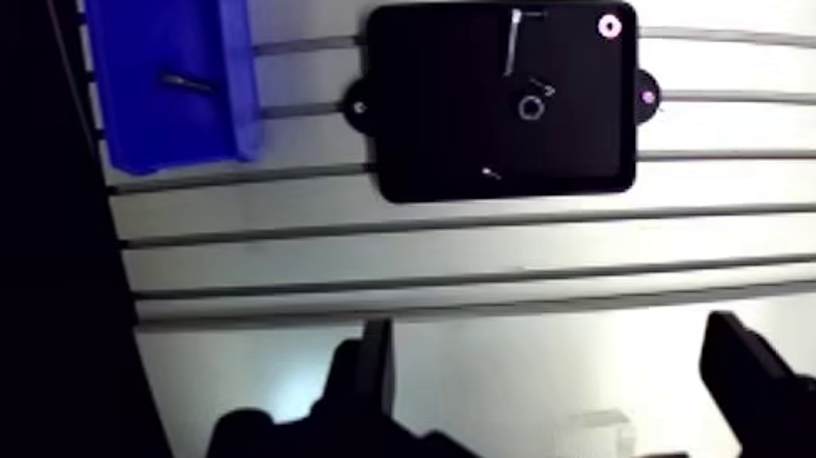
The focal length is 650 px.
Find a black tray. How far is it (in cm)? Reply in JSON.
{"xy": [435, 137], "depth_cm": 48.1}
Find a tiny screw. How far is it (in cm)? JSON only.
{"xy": [490, 173], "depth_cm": 49.1}
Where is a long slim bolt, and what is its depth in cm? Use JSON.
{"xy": [512, 40], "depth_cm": 45.2}
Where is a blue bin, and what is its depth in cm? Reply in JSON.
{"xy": [134, 39], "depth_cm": 43.6}
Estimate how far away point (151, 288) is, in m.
0.534
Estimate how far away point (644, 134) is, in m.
0.489
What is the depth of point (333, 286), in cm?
53.8
